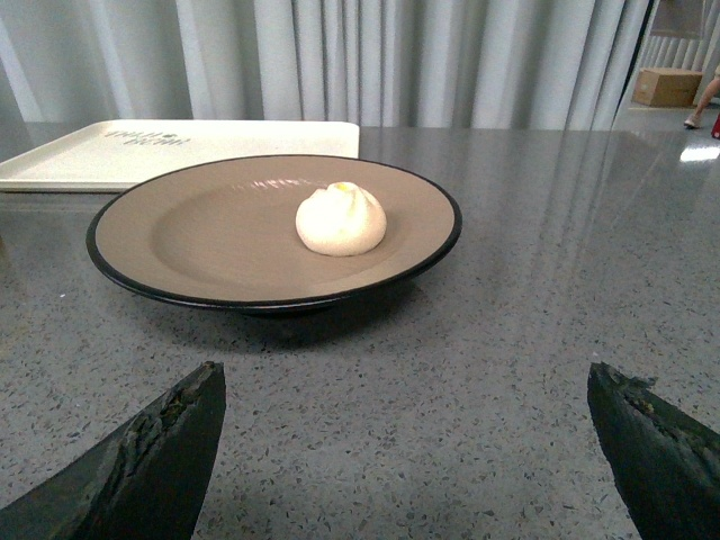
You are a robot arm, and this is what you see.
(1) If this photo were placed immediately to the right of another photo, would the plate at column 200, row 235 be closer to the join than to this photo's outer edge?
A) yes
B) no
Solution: A
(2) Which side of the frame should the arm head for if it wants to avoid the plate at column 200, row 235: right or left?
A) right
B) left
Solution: A
